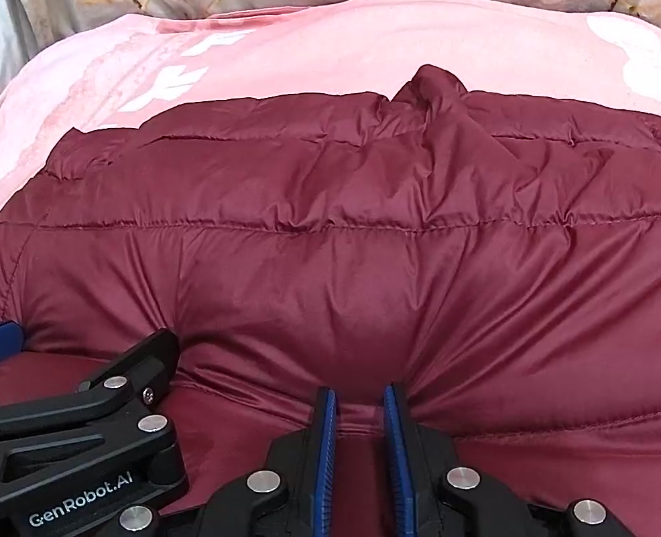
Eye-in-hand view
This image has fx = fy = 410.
range the pink blanket at pixel (285, 49) to the maroon puffer jacket at pixel (487, 285): 17.2 in
depth to the spot at (70, 367): 5.4 in
3D dist the spot at (568, 333) to the spot at (340, 404): 2.8 in
